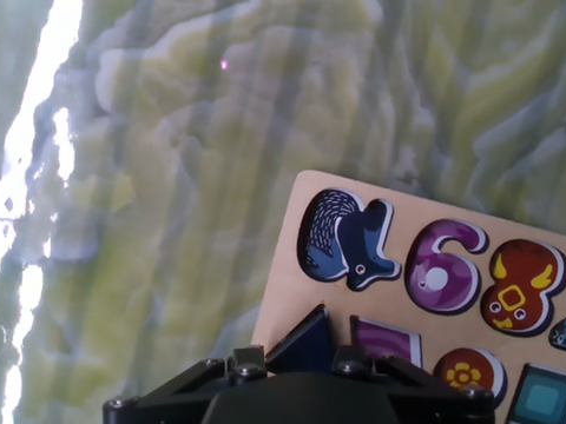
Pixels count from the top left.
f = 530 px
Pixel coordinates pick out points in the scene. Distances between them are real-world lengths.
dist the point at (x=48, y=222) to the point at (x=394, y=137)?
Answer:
about 18.4 centimeters
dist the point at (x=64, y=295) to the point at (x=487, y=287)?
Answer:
about 22.0 centimeters
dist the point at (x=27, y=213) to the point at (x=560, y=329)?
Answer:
about 27.8 centimeters
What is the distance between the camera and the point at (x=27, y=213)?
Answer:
about 28.7 centimeters
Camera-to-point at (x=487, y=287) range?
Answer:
about 26.0 centimeters
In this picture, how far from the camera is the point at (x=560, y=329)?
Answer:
about 25.8 centimeters
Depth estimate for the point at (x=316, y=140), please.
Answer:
about 26.6 centimeters
